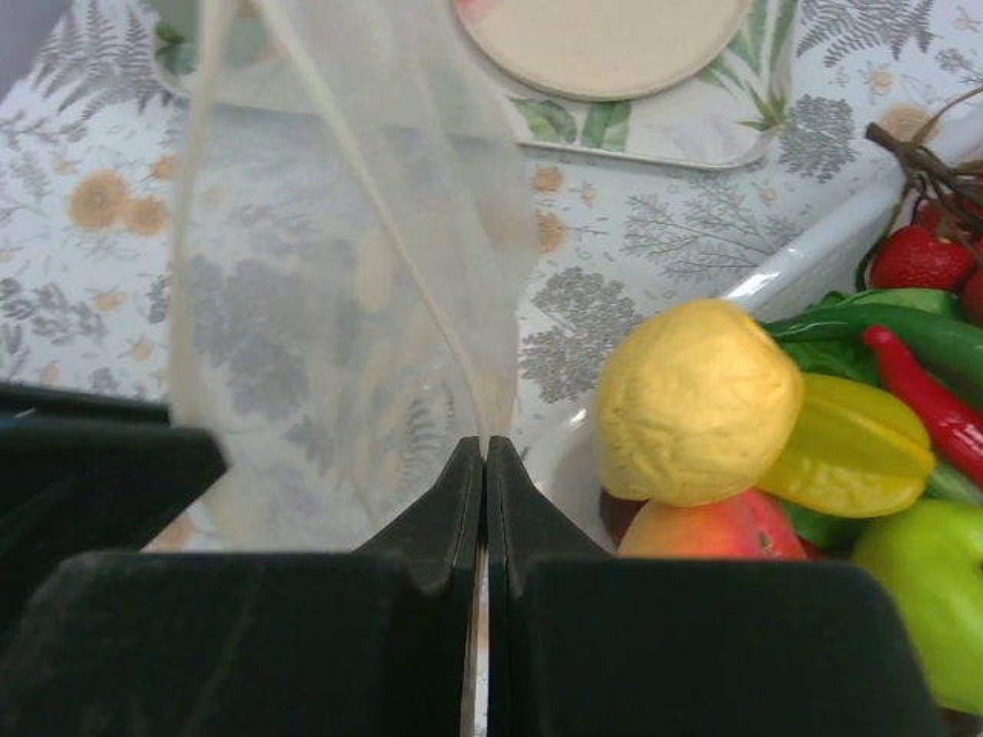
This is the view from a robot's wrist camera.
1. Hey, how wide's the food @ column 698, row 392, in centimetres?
About 7.0 cm.
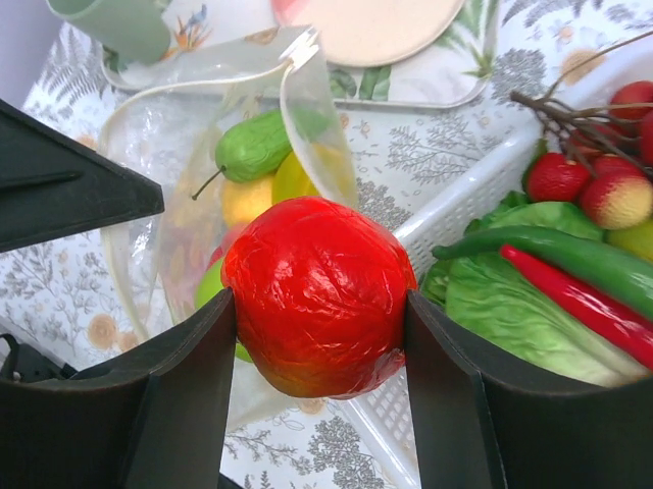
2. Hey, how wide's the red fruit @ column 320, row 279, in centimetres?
About 6.2 cm.
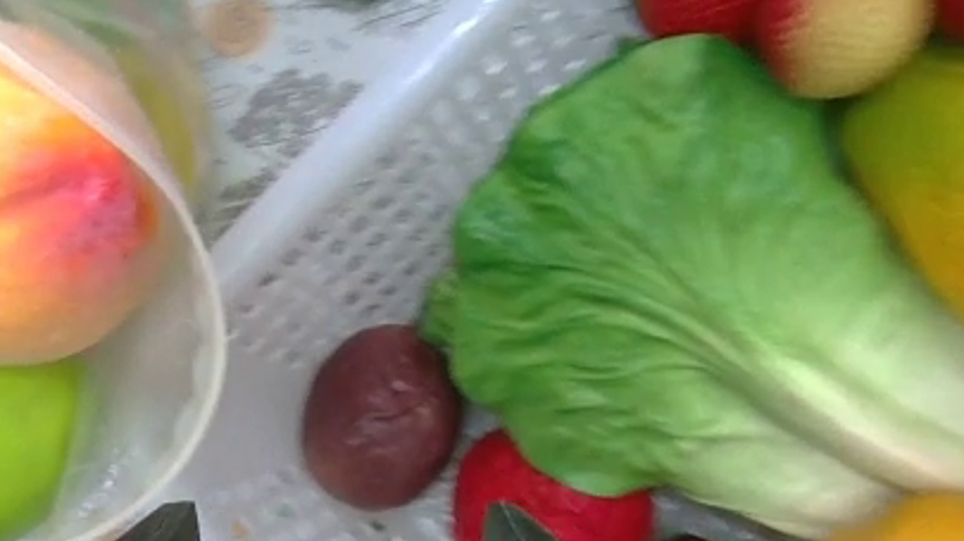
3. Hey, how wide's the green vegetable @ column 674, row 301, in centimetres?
About 11.0 cm.
